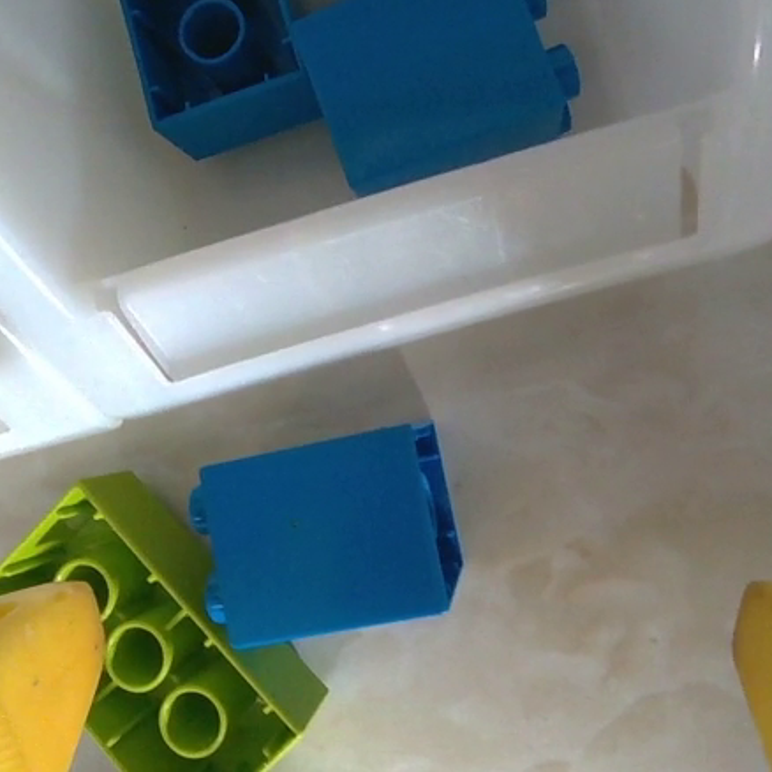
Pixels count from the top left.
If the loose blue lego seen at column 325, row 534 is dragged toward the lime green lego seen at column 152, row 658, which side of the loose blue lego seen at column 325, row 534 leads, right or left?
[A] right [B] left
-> [B]
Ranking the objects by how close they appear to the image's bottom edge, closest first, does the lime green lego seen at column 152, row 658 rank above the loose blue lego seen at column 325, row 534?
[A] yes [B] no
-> [A]
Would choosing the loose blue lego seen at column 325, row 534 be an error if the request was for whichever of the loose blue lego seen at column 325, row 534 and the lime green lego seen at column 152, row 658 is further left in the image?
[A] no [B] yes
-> [B]
